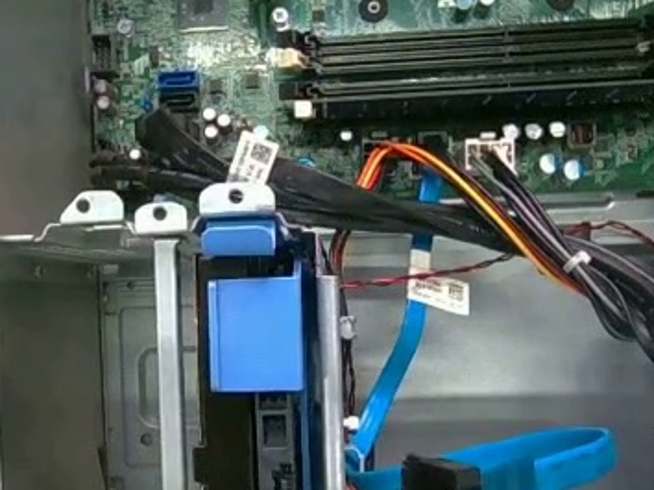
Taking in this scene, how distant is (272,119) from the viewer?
0.312 meters

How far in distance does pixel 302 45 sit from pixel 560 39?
103 millimetres

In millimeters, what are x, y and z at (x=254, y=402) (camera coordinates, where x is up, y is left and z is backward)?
(-37, 17, -172)

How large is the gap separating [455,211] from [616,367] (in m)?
0.119

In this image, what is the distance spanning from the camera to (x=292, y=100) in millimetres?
311

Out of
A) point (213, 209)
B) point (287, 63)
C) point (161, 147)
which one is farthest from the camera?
point (287, 63)

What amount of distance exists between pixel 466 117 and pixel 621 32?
68mm

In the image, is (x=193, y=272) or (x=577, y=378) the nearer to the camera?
(x=193, y=272)

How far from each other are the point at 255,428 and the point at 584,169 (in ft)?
0.650

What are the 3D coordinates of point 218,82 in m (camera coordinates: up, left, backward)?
(0.068, 0.046, -0.311)

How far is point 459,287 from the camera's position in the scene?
10.60 inches

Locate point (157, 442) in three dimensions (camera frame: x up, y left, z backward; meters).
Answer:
(-0.088, 0.076, -0.318)

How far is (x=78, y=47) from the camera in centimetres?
28.8

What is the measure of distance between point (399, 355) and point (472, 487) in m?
0.084

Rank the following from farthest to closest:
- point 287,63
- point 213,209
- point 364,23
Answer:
1. point 364,23
2. point 287,63
3. point 213,209

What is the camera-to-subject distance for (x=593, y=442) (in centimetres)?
18.4

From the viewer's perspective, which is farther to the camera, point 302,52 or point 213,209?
point 302,52

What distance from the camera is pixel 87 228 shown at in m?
0.172

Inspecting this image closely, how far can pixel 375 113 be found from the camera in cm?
30.0

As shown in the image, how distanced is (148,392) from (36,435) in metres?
0.097

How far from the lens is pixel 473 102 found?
0.969 ft

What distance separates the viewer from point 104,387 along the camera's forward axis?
0.318 m
